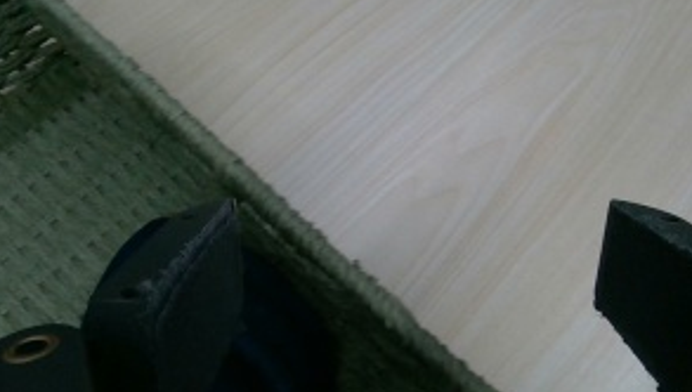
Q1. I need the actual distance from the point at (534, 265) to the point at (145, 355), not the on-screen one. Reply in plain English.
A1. Straight-line distance, the point at (534, 265) to the point at (145, 355): 0.23 meters.

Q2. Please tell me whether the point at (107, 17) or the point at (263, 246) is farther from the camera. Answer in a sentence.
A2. Of the two, the point at (107, 17) and the point at (263, 246), the farther is the point at (107, 17).

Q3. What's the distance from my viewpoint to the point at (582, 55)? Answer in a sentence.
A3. In camera coordinates, the point at (582, 55) has a depth of 0.31 meters.

